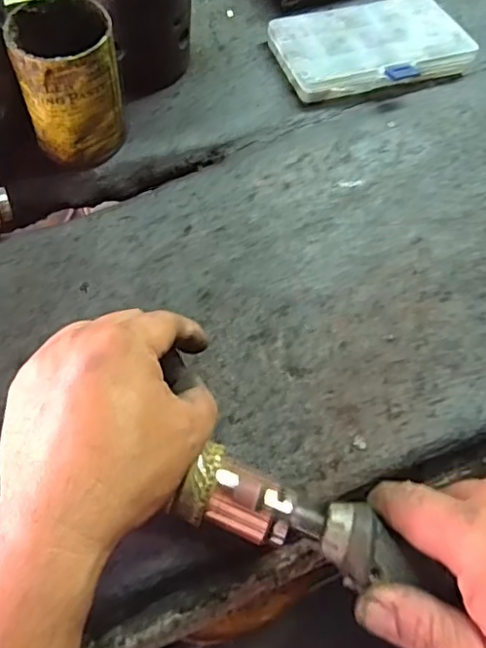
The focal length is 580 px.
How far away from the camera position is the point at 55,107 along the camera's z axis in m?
0.393

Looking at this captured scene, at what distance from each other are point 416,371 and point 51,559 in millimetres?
264

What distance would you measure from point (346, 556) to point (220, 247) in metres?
0.230

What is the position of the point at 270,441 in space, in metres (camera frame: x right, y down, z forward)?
(0.016, 0.072, 0.392)

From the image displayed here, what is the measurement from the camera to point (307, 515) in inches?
12.65

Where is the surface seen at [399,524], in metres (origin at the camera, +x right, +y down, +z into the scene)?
(0.073, 0.093, 0.308)

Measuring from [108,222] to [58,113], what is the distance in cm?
9.2

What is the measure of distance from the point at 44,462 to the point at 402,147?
15.22 inches

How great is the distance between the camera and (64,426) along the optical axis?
0.284 m

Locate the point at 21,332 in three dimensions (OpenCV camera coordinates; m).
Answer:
(-0.155, 0.006, 0.399)

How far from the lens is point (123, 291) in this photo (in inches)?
16.67

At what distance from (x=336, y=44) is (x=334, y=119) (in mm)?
75

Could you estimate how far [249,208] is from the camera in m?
0.465

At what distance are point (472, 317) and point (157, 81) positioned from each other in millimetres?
320

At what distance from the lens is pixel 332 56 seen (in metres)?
0.509

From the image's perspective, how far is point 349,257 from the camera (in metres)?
0.459

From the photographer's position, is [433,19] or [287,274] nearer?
[287,274]

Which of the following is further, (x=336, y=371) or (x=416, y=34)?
(x=416, y=34)

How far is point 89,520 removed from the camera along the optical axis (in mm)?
272

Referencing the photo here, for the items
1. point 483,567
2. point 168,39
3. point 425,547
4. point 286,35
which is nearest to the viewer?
point 483,567

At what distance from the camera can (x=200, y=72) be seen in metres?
0.516

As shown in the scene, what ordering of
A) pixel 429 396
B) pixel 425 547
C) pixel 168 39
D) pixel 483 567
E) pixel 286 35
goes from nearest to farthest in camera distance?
pixel 483 567, pixel 425 547, pixel 429 396, pixel 168 39, pixel 286 35

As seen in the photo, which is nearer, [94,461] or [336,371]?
[94,461]
